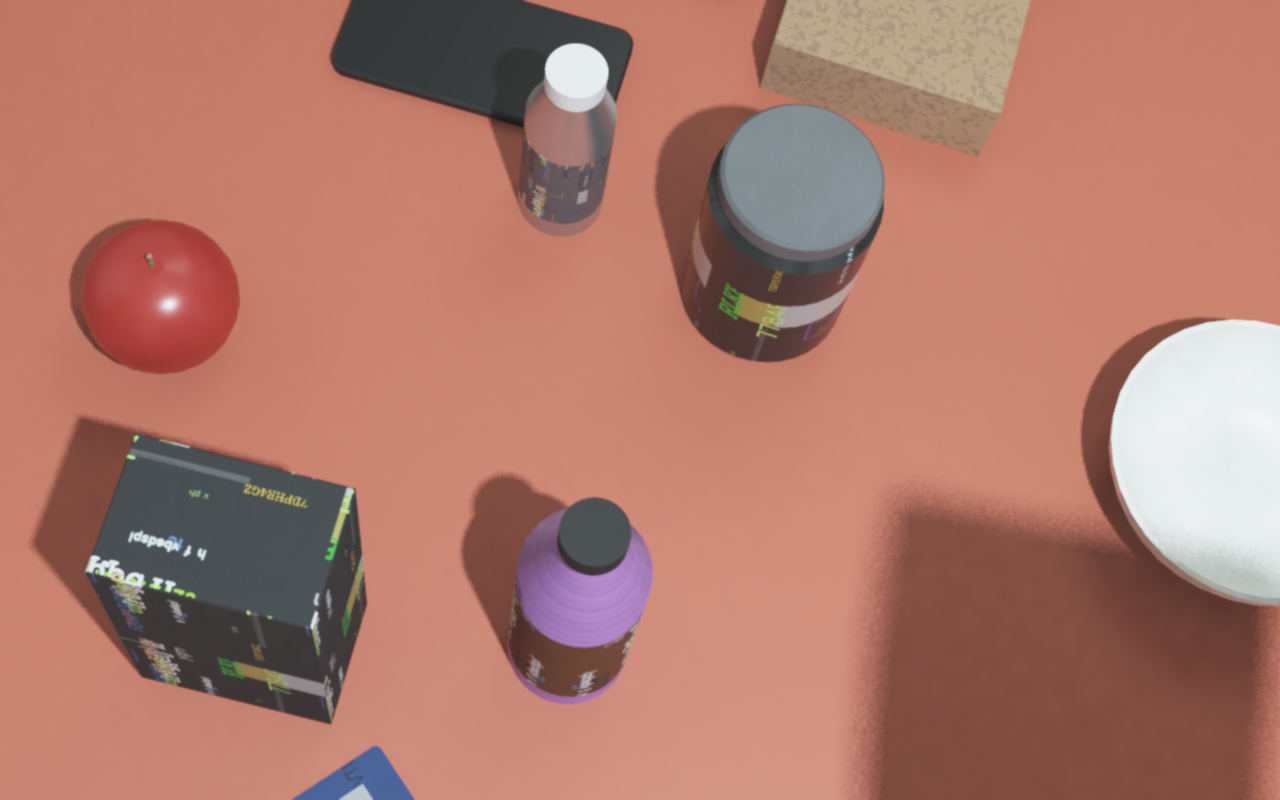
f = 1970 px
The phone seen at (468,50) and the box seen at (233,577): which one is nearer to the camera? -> The box
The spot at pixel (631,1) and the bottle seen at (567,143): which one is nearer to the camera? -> The bottle seen at (567,143)
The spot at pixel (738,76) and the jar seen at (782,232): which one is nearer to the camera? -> The jar seen at (782,232)
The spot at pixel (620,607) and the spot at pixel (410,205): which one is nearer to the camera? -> The spot at pixel (620,607)
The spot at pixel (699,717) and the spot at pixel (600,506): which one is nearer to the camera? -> The spot at pixel (600,506)
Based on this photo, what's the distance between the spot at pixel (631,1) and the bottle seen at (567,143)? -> About 18.2cm
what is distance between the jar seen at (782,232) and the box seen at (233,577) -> About 30.3cm
